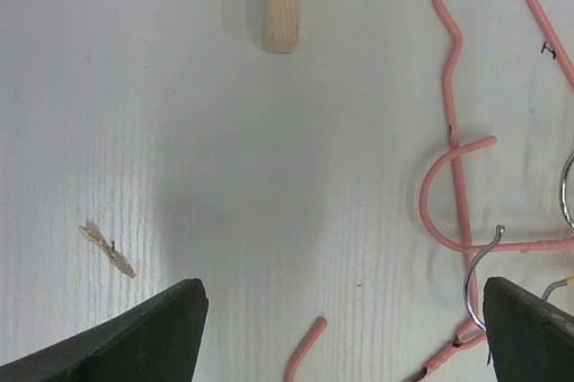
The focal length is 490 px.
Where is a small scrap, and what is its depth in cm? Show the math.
Position in the image: (90, 231)
Edge pixels: (84, 224), (135, 274)
Size in pixels = sqrt((135 - 84)^2 + (274 - 224)^2) = 71 px
True size ≈ 3.0 cm
Depth = focal length * true size / size in pixels = 490 * 3.0 / 71 = 20.7 cm
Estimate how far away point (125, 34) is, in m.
0.207
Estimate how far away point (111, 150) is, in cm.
21.1
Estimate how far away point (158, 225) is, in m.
0.219
